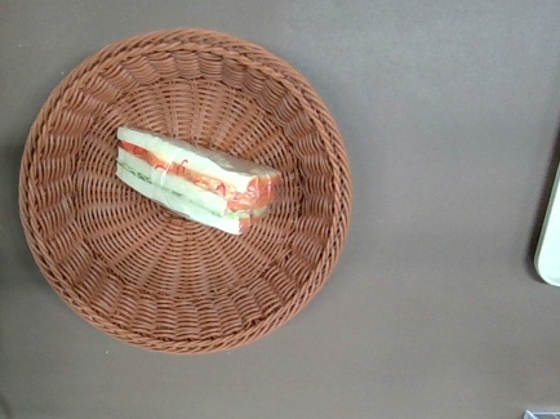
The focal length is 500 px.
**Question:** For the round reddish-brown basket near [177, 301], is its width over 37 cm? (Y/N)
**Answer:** N

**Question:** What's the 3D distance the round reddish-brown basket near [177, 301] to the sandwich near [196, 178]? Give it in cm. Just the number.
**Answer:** 18

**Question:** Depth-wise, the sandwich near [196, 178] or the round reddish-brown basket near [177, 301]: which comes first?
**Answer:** sandwich

